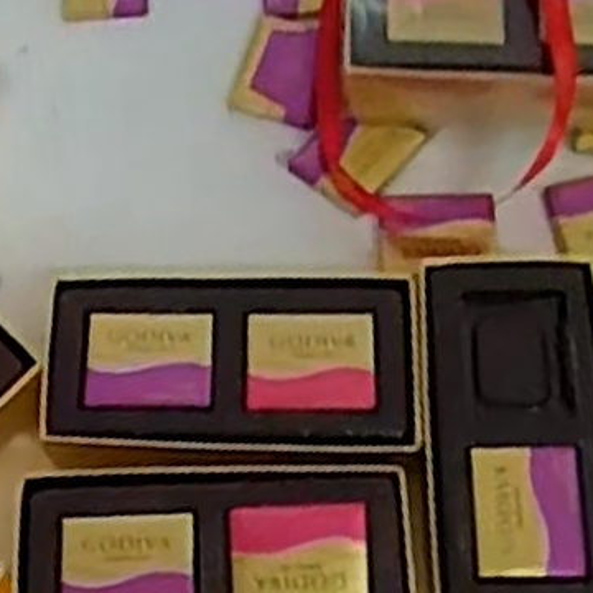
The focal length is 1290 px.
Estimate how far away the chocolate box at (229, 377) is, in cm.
40.8
